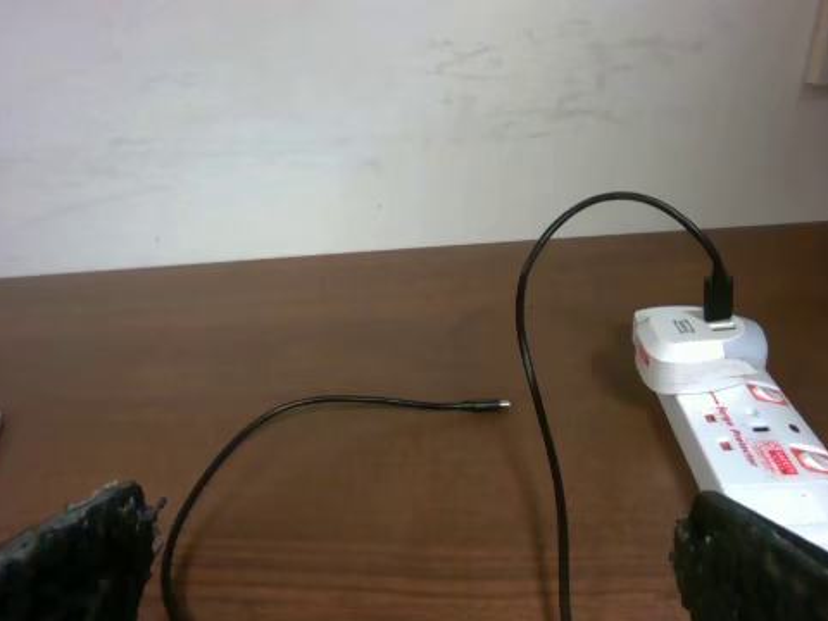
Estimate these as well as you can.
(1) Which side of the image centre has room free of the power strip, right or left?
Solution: left
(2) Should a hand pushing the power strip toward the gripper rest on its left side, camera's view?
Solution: no
